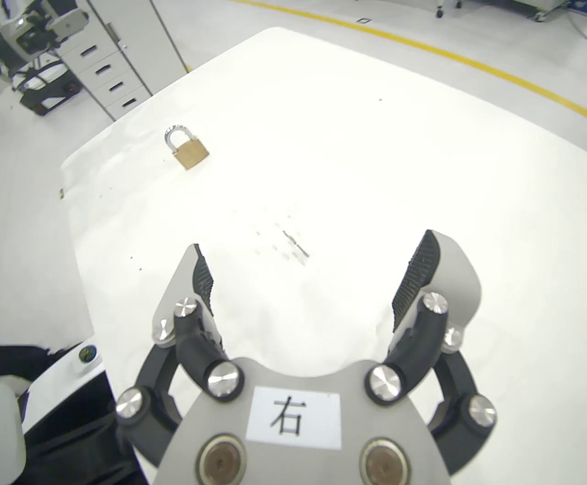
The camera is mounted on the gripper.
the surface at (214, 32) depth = 272 cm
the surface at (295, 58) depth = 44 cm
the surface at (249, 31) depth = 251 cm
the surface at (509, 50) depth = 148 cm
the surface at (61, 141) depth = 210 cm
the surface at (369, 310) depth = 20 cm
